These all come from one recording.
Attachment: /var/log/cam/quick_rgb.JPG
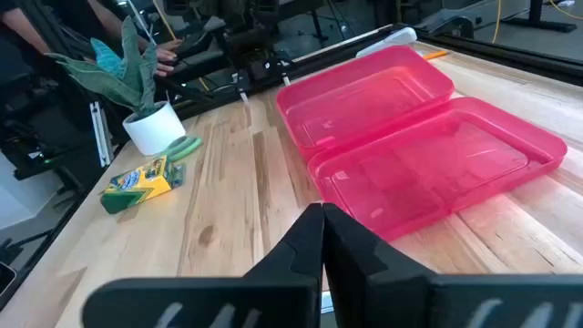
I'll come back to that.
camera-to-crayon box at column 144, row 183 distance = 43cm.
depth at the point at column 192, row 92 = 69cm.
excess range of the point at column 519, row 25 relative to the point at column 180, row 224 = 249cm.
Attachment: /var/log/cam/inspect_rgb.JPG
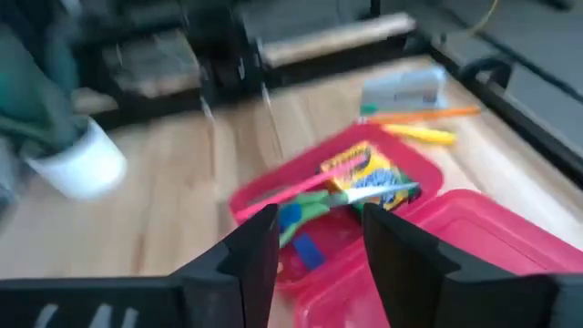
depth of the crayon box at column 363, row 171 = 34cm.
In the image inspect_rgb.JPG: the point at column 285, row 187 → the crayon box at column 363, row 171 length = 9cm.
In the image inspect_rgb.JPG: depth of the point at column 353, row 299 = 28cm.
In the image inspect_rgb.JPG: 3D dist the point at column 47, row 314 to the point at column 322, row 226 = 31cm.
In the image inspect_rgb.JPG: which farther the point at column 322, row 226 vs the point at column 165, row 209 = The point at column 165, row 209.
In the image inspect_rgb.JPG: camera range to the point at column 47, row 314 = 4cm.
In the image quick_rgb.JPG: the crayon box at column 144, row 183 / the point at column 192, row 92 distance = 33cm.
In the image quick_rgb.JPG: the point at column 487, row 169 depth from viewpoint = 29cm.
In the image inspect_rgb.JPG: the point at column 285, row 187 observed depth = 33cm.
